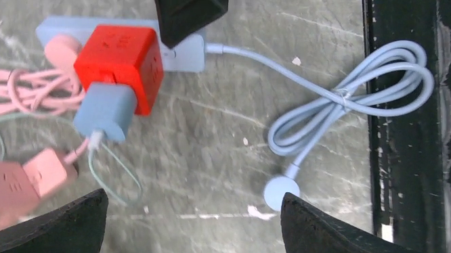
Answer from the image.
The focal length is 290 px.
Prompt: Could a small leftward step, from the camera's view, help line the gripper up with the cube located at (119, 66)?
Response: yes

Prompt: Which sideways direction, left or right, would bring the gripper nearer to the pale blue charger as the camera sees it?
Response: left

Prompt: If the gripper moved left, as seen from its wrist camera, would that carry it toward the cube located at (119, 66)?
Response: yes

